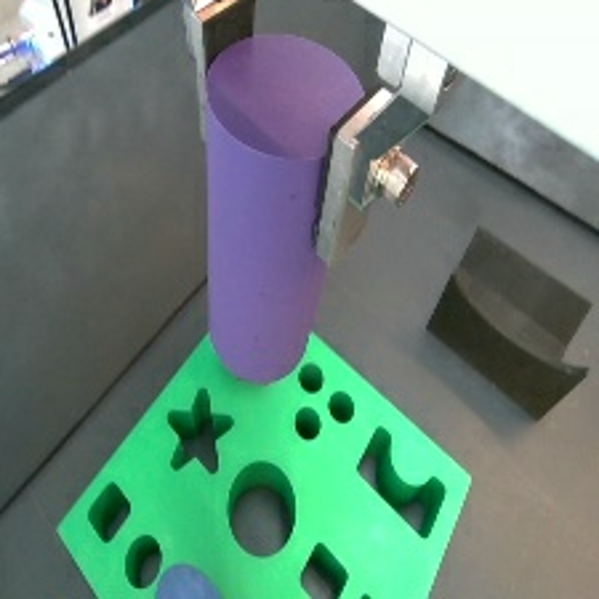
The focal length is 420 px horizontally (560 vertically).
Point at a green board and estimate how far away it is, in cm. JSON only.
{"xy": [374, 504], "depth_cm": 31.7}
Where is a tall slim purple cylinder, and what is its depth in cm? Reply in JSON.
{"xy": [275, 102], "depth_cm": 13.2}
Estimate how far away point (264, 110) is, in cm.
13.0
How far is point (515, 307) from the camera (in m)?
0.448
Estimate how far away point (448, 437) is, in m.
0.390
